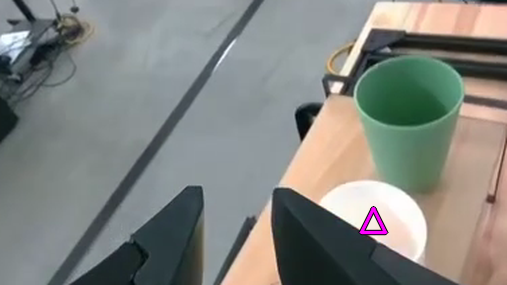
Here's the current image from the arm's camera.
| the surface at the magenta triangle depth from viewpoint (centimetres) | 37.6 |
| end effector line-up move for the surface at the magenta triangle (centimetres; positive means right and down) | [14.0, 14.8] |
